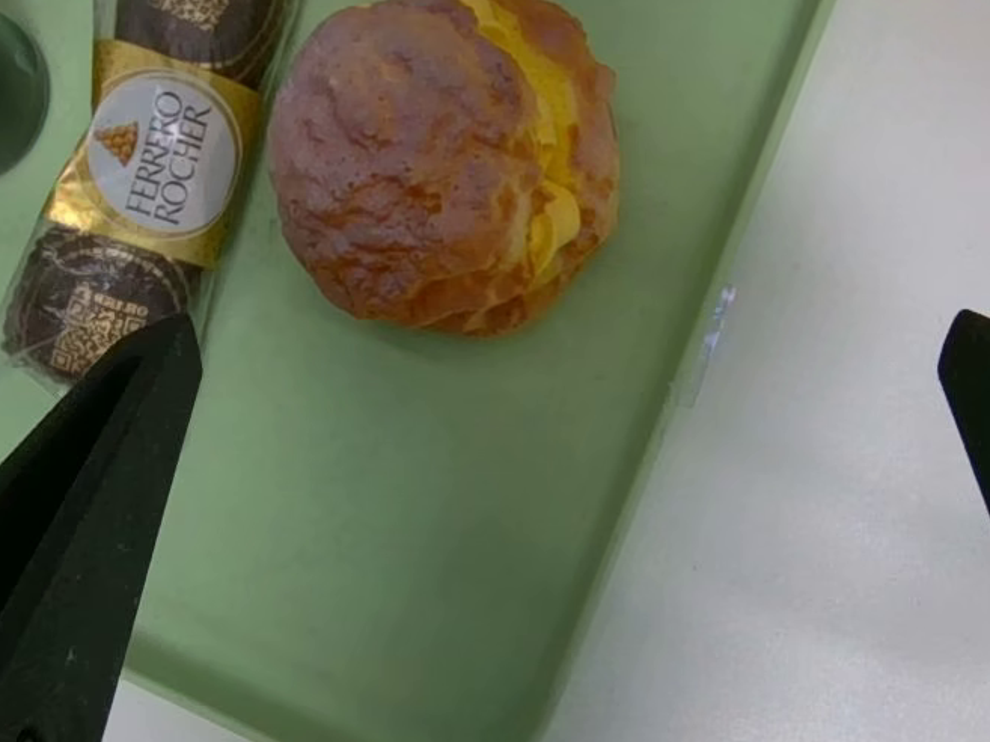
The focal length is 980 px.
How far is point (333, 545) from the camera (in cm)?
24.1
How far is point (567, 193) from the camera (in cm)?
19.9
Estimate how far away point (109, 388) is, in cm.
10.1
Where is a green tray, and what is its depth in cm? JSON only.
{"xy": [410, 468], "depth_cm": 23.9}
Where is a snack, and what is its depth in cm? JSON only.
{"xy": [445, 159], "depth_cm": 18.3}
